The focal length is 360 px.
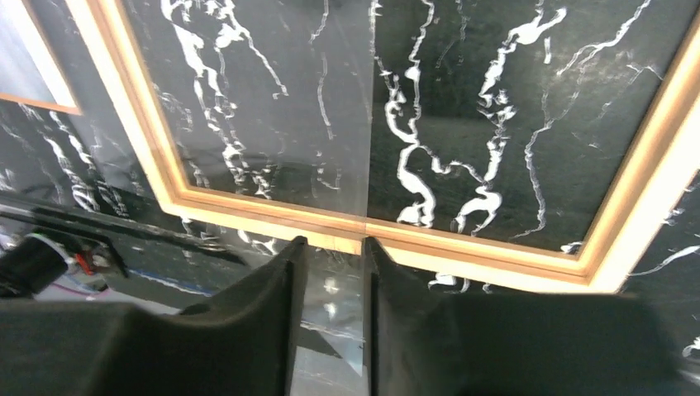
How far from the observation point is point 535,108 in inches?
7.14

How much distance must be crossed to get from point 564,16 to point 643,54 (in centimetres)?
3.8

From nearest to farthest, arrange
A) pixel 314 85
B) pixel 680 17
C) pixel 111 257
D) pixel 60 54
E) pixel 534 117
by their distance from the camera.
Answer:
pixel 680 17, pixel 534 117, pixel 314 85, pixel 60 54, pixel 111 257

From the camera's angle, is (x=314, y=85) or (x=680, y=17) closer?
(x=680, y=17)

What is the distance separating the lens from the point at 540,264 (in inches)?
9.02

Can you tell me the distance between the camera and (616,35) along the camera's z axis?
15.3 cm

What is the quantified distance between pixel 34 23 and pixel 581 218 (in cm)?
38.3

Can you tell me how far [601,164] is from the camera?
187 millimetres

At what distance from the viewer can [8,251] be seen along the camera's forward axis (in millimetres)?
414

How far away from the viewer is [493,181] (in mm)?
213

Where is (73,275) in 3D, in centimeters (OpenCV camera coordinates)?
(-38.7, 10.9, 49.6)

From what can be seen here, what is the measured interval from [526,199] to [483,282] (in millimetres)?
79

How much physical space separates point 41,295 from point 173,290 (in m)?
0.332

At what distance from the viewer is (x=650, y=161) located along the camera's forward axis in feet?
0.556

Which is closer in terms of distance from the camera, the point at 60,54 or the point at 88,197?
the point at 60,54

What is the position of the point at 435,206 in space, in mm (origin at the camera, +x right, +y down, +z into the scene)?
(56, 5, 236)

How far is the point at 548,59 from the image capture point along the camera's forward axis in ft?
0.548

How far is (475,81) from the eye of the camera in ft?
0.601

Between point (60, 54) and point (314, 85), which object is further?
point (60, 54)

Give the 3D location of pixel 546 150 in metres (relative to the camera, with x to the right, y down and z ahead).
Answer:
(0.106, -0.025, 0.192)

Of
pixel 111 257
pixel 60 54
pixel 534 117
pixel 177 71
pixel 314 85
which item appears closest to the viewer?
pixel 534 117

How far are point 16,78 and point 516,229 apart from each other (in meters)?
0.399

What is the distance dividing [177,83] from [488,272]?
0.247m
